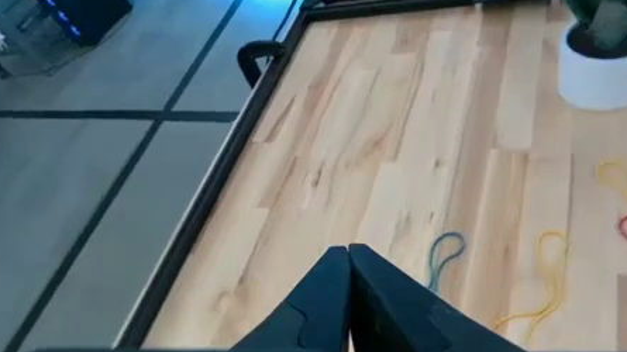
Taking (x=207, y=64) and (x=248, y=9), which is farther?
(x=248, y=9)

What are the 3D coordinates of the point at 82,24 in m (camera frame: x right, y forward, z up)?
(-1.615, 3.176, 1.057)

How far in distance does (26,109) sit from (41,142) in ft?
1.776

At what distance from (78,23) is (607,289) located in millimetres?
3535

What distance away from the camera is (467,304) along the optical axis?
45.2cm

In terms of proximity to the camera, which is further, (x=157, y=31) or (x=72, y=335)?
(x=157, y=31)

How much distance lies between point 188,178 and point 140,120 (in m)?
0.657

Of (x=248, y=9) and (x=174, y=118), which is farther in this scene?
(x=248, y=9)

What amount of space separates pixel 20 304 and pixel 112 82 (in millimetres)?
1479

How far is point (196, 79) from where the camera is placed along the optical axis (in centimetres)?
252.8

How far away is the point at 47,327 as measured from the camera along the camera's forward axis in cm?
175.1

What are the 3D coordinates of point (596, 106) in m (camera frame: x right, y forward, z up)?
(0.330, 0.534, 0.081)

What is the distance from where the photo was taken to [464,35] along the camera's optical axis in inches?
27.62

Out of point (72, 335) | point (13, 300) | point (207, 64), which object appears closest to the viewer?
point (72, 335)

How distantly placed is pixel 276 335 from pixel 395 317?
19mm

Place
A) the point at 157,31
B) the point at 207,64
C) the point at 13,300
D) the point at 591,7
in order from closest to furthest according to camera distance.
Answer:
the point at 591,7 → the point at 13,300 → the point at 207,64 → the point at 157,31

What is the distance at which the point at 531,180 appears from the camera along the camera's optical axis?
512 millimetres

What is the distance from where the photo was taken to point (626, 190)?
468mm

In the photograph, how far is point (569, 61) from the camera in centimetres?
51.8

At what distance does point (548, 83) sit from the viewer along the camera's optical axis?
589 millimetres

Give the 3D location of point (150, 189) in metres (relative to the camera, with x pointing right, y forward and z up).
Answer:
(-0.743, 2.065, -0.062)

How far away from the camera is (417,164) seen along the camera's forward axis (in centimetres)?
58.0

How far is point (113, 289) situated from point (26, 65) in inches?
96.38
